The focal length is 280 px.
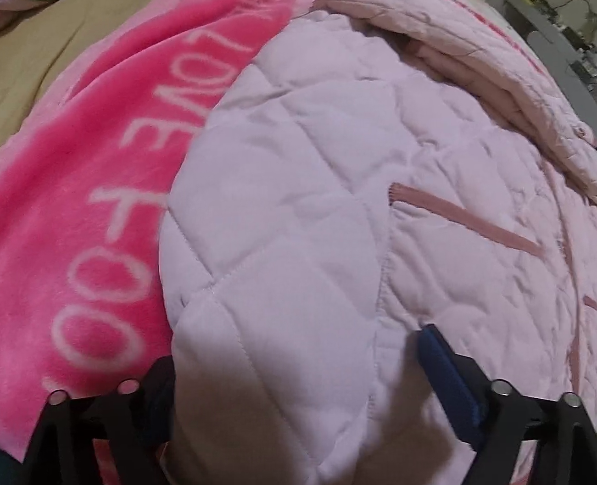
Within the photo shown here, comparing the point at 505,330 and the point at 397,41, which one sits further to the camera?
the point at 397,41

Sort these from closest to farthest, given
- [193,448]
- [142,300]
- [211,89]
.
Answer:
[193,448] → [142,300] → [211,89]

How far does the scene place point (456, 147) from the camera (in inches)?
5.90

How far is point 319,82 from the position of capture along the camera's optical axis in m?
0.135

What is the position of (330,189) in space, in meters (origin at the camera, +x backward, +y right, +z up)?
(-0.108, 0.012, 0.021)

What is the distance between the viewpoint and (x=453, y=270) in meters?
0.107

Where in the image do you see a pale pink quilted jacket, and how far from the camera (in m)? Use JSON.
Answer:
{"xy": [315, 170], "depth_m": 0.111}

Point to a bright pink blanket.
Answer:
[63,238]

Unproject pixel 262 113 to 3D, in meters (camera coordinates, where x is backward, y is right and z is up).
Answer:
(-0.124, -0.018, 0.061)

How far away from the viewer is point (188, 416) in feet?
0.252

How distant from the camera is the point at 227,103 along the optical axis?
132 millimetres

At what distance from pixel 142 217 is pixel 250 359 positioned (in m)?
0.076

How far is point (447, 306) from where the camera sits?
101mm

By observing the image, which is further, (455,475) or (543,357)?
(543,357)

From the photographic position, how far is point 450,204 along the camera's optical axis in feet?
0.406

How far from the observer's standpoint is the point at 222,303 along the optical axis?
87 mm

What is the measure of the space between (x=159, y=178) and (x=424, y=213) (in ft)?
0.401

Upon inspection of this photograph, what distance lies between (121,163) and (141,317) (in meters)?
0.077

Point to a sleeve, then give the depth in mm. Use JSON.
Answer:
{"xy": [453, 32], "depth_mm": 163}

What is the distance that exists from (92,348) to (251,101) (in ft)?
0.437
